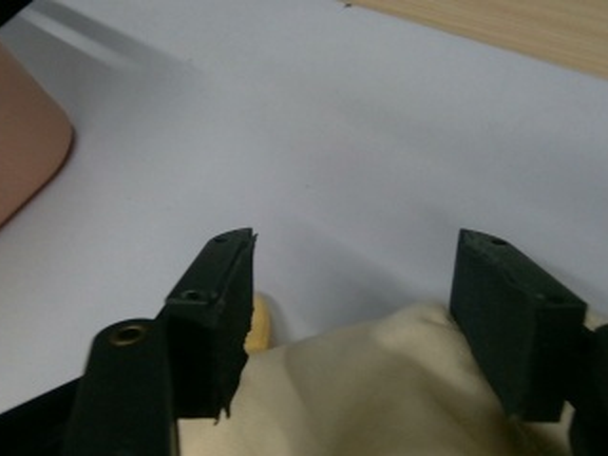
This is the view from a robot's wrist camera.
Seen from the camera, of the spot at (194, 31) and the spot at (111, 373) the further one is the spot at (194, 31).
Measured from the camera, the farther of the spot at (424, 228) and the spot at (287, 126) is the spot at (287, 126).
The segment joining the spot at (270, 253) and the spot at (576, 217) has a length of 3.9in.
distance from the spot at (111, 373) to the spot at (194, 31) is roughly 8.0in
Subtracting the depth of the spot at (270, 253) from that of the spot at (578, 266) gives -1.1in.
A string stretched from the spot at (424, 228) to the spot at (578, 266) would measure 1.8in.
